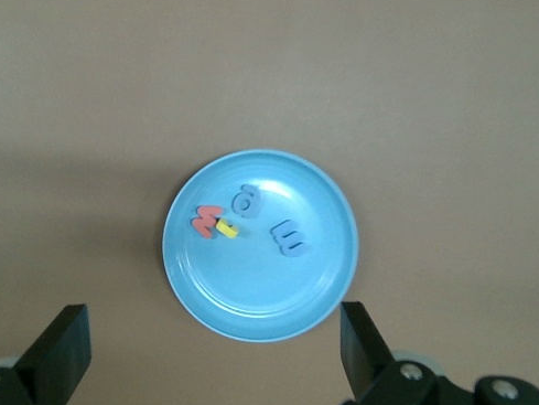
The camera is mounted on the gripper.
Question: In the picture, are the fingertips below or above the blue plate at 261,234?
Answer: Below

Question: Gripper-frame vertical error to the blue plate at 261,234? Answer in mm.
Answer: 58 millimeters down

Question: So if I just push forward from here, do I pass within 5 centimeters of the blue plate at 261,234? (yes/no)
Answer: No

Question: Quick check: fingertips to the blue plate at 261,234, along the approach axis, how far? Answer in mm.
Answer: 279 millimeters

